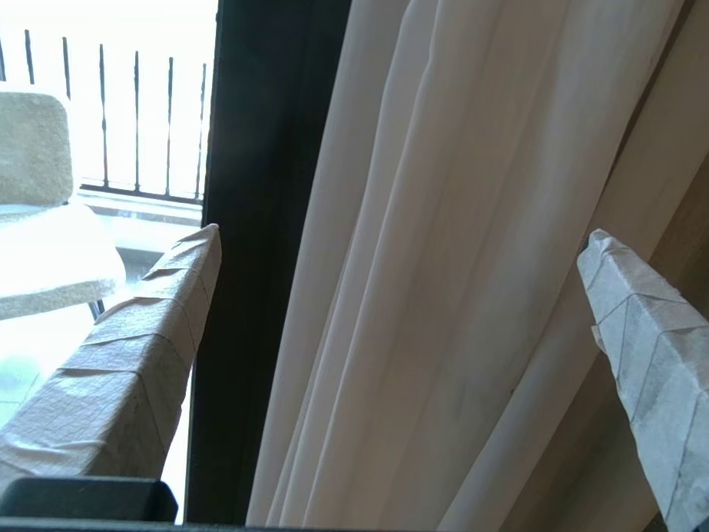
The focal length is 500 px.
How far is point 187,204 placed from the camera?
212.3cm

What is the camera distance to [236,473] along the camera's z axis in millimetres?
715

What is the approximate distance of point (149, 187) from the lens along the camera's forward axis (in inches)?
84.43

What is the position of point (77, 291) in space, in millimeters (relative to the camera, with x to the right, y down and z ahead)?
(-765, 73, 1385)

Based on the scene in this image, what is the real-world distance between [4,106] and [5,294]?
25.09 inches

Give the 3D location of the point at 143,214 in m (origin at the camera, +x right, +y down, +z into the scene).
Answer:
(-0.871, -0.207, 2.074)

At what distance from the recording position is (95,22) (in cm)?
180.0

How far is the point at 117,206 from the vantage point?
6.700 feet

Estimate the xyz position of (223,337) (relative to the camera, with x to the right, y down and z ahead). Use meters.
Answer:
(-0.157, 0.088, 0.603)

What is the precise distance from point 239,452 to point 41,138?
55.95 inches

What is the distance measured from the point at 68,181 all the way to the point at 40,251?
34.5cm

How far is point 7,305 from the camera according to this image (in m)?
1.298

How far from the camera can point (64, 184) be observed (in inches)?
67.07

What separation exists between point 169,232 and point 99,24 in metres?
0.794

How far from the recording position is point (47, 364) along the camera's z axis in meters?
1.587

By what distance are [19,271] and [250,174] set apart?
1201 mm

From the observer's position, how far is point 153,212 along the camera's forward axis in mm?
2072
